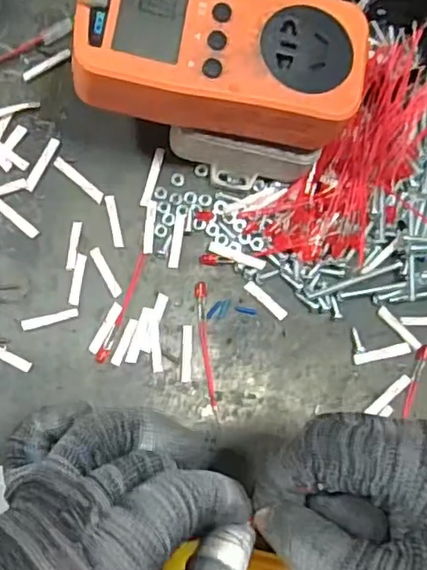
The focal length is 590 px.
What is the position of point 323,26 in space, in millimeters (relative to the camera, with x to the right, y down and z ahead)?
(48, -114, 283)

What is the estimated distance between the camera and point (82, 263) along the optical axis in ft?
1.010

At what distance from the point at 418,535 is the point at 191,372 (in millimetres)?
136

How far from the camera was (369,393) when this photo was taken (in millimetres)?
321

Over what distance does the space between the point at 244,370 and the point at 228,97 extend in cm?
13.4

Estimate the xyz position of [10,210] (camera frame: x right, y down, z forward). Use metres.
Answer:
(-0.108, -0.039, 0.306)

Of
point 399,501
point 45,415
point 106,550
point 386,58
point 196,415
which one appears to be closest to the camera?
point 106,550

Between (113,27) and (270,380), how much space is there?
0.184 m

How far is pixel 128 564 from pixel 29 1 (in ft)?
0.999

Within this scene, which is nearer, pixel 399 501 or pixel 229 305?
pixel 399 501

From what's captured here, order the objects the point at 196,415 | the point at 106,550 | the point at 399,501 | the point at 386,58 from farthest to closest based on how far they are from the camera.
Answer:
the point at 386,58, the point at 196,415, the point at 399,501, the point at 106,550

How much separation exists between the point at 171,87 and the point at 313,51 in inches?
2.66

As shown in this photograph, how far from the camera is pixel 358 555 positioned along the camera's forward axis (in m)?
0.201

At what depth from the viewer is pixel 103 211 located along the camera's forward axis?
0.316 metres

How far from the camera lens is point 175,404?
29.9 centimetres

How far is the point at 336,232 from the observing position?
0.328 metres

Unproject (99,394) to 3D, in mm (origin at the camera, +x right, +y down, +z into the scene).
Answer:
(-59, 57, 295)

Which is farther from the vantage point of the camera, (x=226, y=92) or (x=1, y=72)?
(x=1, y=72)

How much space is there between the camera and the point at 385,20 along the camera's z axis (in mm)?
358

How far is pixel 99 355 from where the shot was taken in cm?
29.4

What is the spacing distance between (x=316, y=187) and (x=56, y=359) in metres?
0.164

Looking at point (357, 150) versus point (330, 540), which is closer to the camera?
point (330, 540)

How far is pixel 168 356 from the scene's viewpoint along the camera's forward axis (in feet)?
0.997
